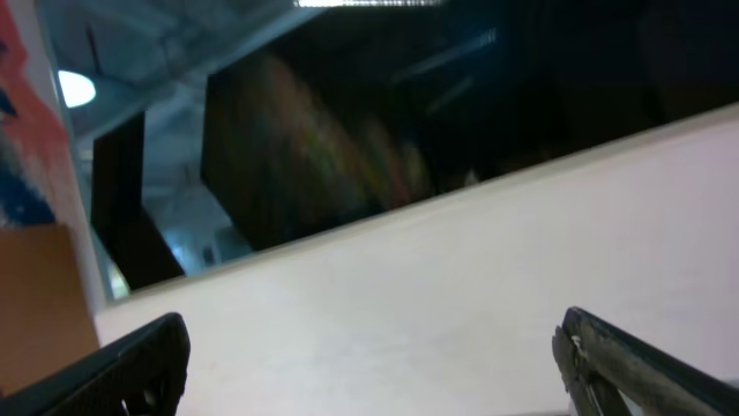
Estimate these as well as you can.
The estimated depth of the point at (x=397, y=307) from the camera is 686 mm.
Between the point at (x=244, y=178) and the point at (x=597, y=22), the lens is nearest to the point at (x=597, y=22).
The point at (x=348, y=61) lies at roughly 731 mm from the camera.
In the depth comparison of the point at (x=422, y=171) and the point at (x=301, y=220), the closer one is the point at (x=422, y=171).
